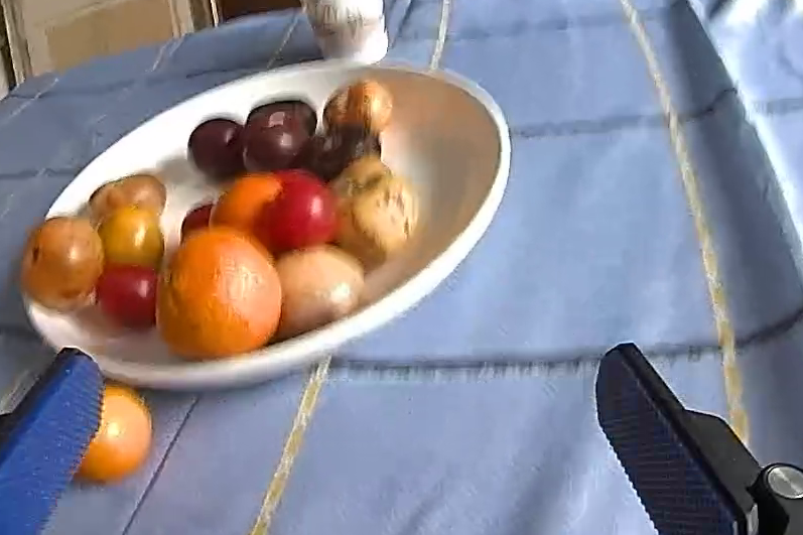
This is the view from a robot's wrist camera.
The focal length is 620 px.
I'm trying to tell which is farther from the camera, the orange fruit at pixel (222, 284) or the plate.
A: the plate
B: the orange fruit
Answer: A
Any idea how wide the orange fruit at pixel (222, 284) is?
A: 2 centimetres
B: 4 centimetres
Answer: B
